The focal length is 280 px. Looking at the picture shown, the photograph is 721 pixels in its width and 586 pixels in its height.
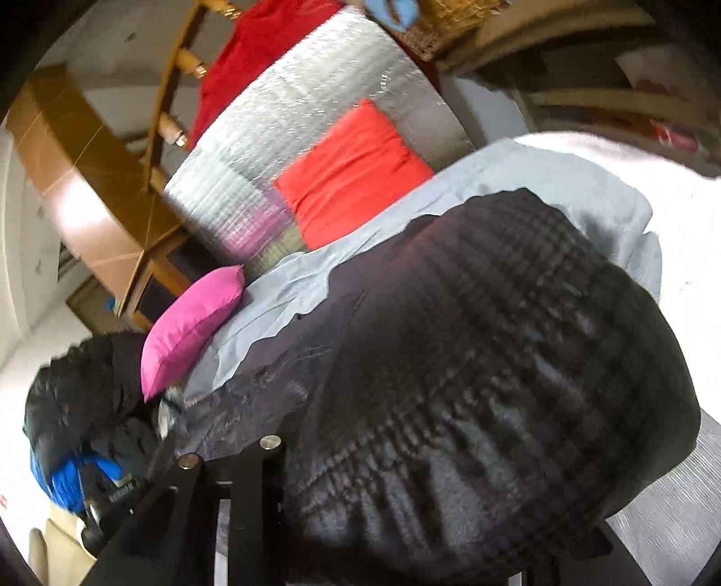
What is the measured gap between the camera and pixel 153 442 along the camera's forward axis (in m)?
0.54

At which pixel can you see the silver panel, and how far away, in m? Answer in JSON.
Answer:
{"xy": [316, 90], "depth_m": 0.632}

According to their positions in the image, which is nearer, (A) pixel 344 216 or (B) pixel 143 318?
(A) pixel 344 216

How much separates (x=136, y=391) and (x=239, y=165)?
0.80m

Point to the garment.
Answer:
(496,361)

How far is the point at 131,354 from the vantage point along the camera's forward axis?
62.7 centimetres

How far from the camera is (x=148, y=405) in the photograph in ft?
2.02

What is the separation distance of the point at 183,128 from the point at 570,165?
1.24 meters

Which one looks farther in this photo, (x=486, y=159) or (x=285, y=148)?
(x=285, y=148)

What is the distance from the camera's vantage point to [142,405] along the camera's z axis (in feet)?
1.94

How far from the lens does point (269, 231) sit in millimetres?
968

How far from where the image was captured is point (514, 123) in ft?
2.18

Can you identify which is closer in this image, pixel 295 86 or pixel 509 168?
pixel 509 168

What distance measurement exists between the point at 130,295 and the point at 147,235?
26.9 centimetres

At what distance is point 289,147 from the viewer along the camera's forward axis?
76.1 cm

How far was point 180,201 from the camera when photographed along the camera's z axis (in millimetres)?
829

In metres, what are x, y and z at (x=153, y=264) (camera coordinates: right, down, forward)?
(-0.769, -0.192, 0.778)

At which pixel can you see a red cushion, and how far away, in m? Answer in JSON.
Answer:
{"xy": [352, 176], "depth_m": 0.671}

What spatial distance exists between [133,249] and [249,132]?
0.60 m

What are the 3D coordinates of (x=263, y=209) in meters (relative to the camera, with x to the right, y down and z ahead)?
(-0.372, -0.395, 0.907)

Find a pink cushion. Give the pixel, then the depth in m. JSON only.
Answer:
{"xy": [189, 329], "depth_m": 0.549}
